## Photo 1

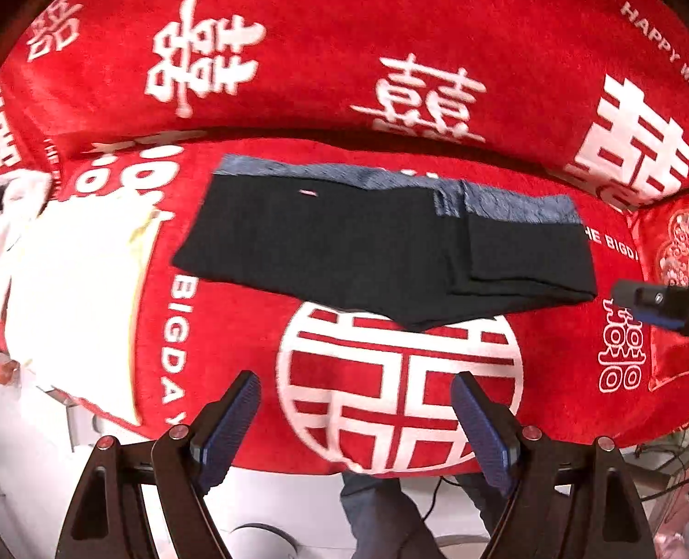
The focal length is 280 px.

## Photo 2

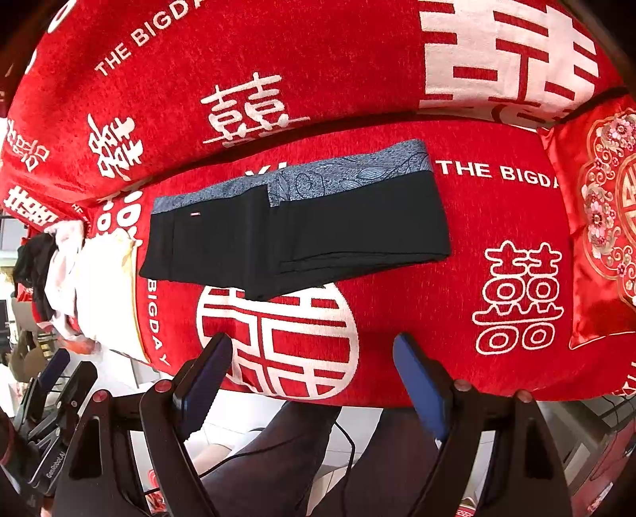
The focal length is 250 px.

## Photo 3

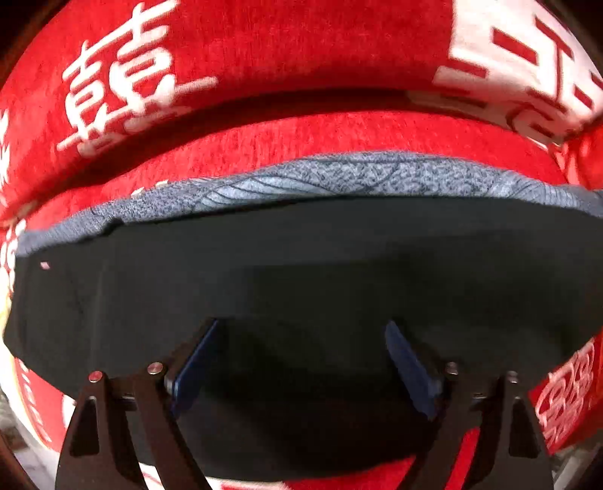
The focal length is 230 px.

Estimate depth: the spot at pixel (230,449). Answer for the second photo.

101.6 centimeters

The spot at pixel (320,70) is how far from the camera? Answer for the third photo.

16.7 centimeters

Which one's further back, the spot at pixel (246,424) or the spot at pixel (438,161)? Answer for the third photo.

the spot at pixel (438,161)

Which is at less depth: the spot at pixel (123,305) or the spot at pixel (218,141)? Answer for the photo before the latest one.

the spot at pixel (218,141)

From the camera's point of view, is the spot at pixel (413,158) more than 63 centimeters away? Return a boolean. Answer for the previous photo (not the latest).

false

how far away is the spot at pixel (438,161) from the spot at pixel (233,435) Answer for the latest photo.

24.1 centimeters

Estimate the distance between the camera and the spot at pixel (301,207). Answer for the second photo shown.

33.7 centimeters

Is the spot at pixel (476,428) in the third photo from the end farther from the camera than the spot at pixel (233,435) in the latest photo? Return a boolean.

false

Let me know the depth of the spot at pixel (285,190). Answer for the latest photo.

14.1 centimeters

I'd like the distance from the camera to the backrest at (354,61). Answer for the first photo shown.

30.3 centimeters

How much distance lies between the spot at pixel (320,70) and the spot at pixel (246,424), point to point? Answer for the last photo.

29.1 centimeters

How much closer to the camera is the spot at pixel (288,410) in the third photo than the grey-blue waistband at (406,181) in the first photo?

25.4 centimeters

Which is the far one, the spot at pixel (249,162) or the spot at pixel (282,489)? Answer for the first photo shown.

the spot at pixel (282,489)

